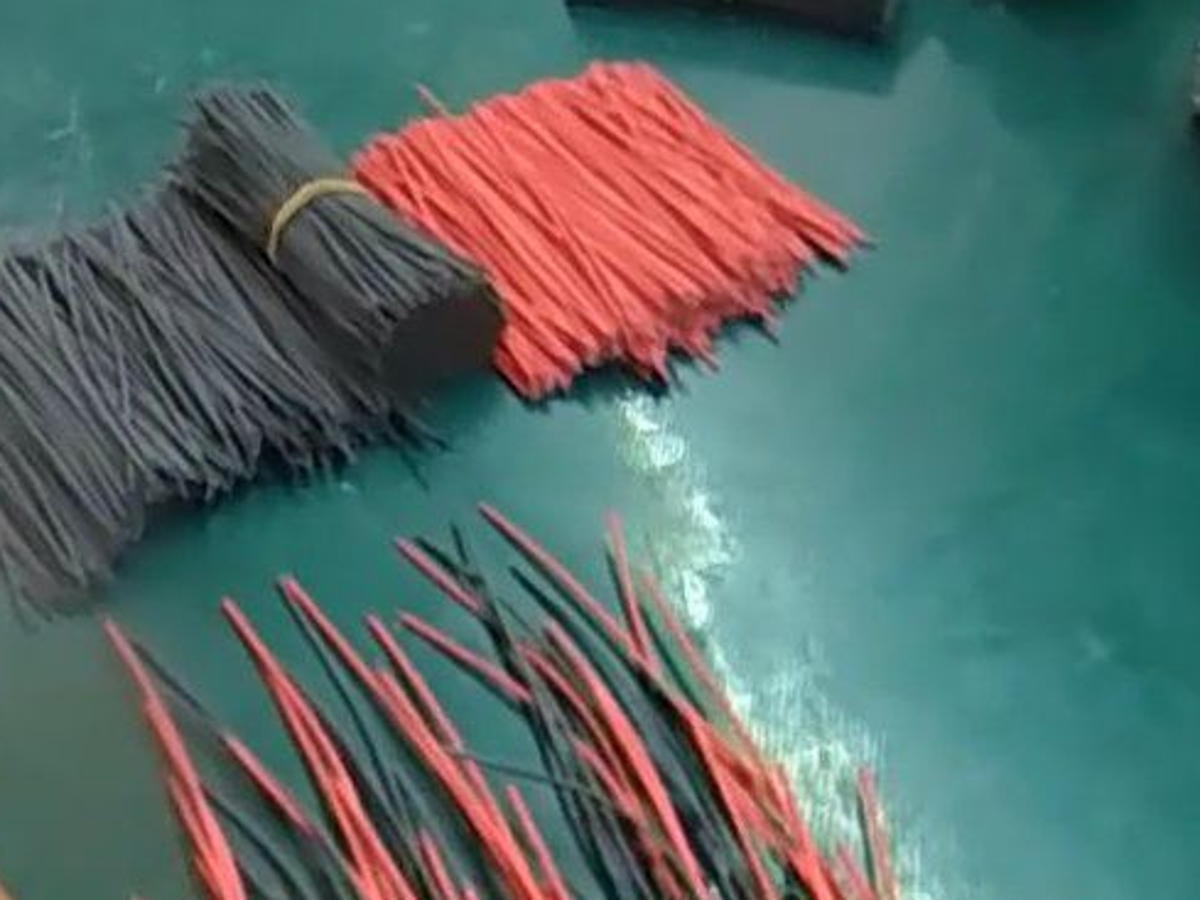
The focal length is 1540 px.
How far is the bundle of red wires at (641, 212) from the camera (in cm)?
44.3
